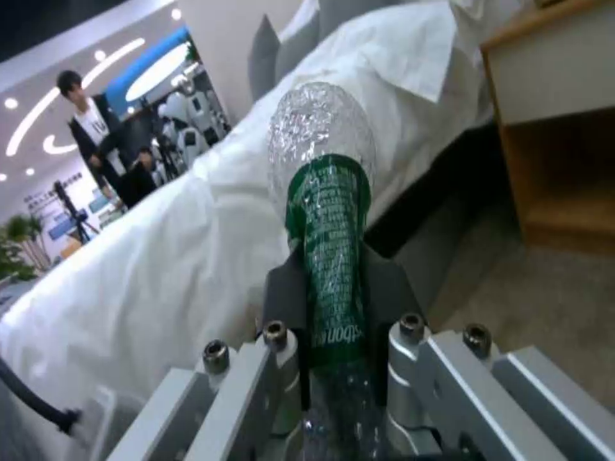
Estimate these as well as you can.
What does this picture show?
It shows a robot gripper holding a plastic bottle beside a bed with white covers, in a room with people and equipment in the background.
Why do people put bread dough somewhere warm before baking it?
Warmth helps the yeast work so that the dough rises.
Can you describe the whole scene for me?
A gripper is holding a clear plastic bottle with a green label in front of what looks like a bed with white bedding and grey pillows. A wooden piece of furniture with an open shelf stands on the right. In the background on the left, there is a person in dark clothes, some white robot-like machines, a tripod and a green plant in a brightly lit room.
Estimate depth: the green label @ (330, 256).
about 11.8 centimetres
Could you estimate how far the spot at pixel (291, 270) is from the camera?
about 12.0 centimetres
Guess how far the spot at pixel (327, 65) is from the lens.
about 77.8 centimetres
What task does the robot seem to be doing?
Picking up a plastic bottle
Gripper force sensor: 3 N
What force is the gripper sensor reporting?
The gripper force sensor reports 3 N.
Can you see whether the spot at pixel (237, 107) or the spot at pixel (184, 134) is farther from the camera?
the spot at pixel (237, 107)
